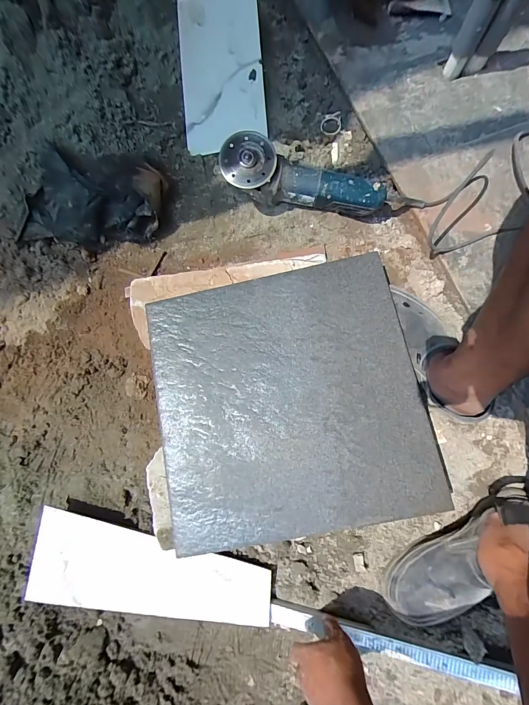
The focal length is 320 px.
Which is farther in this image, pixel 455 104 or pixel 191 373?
pixel 455 104

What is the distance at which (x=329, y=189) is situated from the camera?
1.822ft

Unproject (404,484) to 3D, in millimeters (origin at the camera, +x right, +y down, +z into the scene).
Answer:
(197, 185, 452)

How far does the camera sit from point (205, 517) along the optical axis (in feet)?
1.548

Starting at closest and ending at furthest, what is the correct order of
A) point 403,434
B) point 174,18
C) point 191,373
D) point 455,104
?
point 403,434 < point 191,373 < point 455,104 < point 174,18

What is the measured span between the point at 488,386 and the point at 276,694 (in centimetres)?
57.3

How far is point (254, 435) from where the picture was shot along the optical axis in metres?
0.484

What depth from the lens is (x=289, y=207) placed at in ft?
2.008

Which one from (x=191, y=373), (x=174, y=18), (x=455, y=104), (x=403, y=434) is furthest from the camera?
(x=174, y=18)

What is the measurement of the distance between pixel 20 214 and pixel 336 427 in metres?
0.746

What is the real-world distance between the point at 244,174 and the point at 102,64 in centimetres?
43.5

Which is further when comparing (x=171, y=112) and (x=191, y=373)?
(x=171, y=112)

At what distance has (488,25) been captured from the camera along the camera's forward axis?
559 millimetres

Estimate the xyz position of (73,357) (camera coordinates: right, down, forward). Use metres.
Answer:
(-0.387, 0.011, 0.649)

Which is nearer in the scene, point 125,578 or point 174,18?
point 125,578

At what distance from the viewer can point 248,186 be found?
0.539 m

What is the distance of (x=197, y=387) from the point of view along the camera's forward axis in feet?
1.662

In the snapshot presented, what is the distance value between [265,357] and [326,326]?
0.350 feet

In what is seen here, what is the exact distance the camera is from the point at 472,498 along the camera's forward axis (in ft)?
1.704

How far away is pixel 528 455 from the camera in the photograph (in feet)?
1.678

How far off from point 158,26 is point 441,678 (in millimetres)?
1306

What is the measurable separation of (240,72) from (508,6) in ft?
1.526

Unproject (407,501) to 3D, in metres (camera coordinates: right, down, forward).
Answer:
(0.200, 0.208, 0.447)
